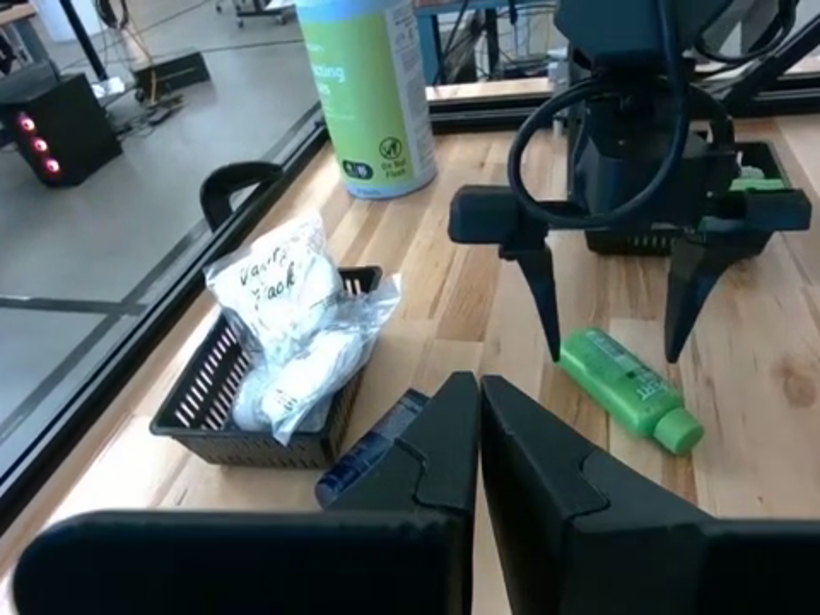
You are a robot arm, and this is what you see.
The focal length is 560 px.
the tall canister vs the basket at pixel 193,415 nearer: the basket
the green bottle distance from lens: 333 millimeters
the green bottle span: 99 millimeters
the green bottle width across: 36 millimeters
